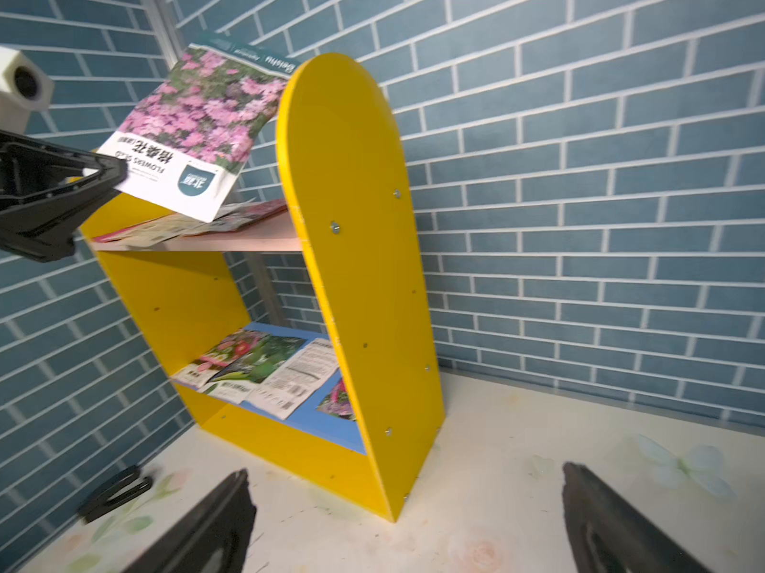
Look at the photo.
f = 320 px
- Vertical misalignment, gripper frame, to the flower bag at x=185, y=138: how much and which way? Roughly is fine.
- Up 79 millimeters
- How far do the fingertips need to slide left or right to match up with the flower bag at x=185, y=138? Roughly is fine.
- Left 185 millimeters
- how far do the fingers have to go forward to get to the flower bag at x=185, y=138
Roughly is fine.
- Around 238 millimeters
